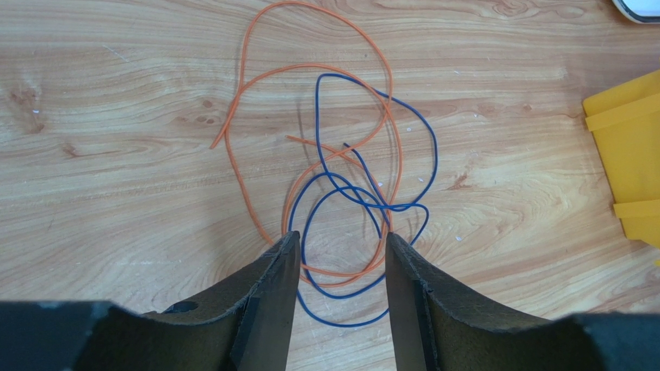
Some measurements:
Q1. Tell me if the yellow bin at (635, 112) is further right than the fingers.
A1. Yes.

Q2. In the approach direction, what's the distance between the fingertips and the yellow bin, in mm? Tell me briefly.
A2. Still 175 mm.

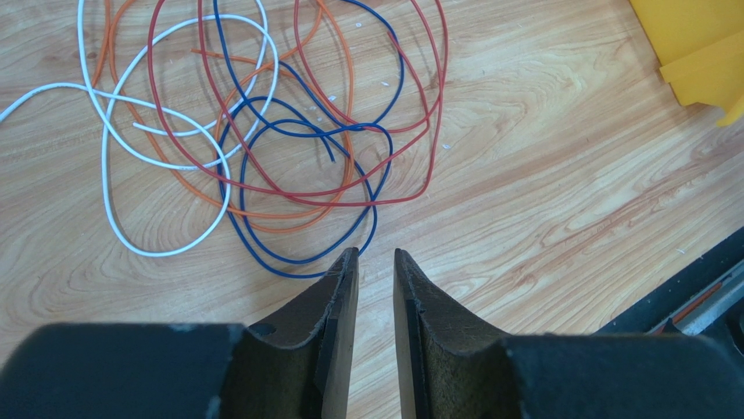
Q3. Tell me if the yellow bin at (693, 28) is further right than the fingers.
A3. Yes.

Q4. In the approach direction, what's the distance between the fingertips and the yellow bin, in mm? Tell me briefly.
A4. Still 208 mm.

